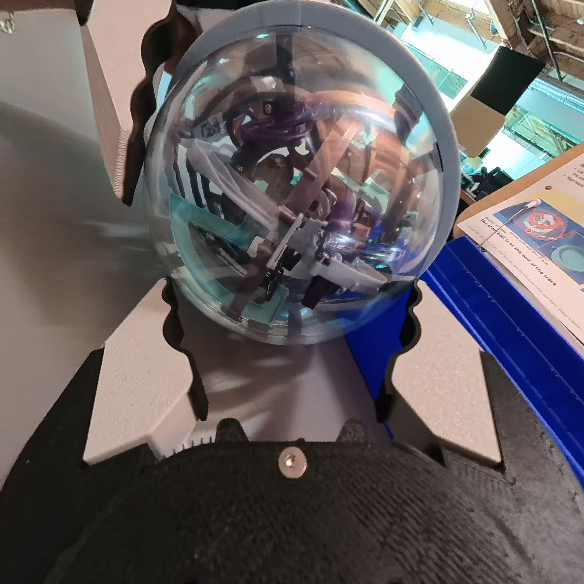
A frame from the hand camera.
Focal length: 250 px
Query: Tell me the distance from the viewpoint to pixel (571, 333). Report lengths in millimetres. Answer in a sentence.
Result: From where the picture was taken, pixel (571, 333) is about 257 millimetres away.
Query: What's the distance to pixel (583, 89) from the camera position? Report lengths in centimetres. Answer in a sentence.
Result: Relative to the camera, pixel (583, 89) sits at a depth of 469.2 centimetres.
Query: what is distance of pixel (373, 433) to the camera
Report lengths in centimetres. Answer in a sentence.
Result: The depth of pixel (373, 433) is 19.2 centimetres.
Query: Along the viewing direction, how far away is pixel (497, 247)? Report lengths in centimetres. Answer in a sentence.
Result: In this image, the depth of pixel (497, 247) is roughly 31.4 centimetres.
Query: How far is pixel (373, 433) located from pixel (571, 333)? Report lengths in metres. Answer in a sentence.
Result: In the real scene, pixel (373, 433) and pixel (571, 333) are separated by 0.247 metres, point to point.
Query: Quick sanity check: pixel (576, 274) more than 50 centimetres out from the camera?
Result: no
